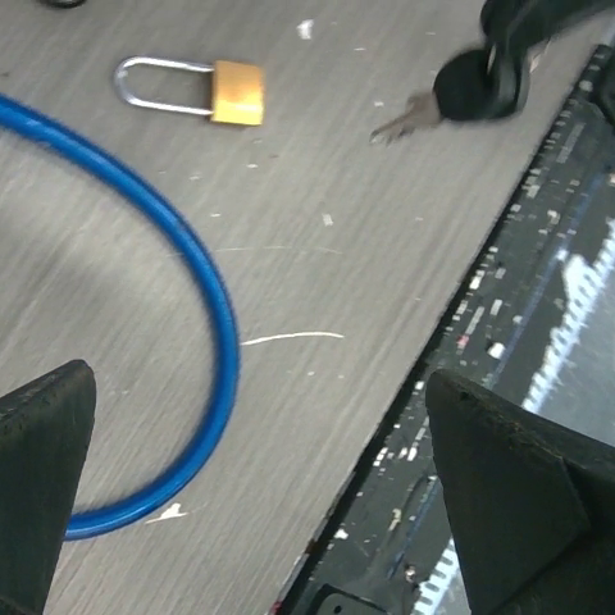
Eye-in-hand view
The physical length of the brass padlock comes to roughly 7.4 cm.
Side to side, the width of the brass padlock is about 2.4 cm.
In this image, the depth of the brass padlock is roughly 28.0 cm.
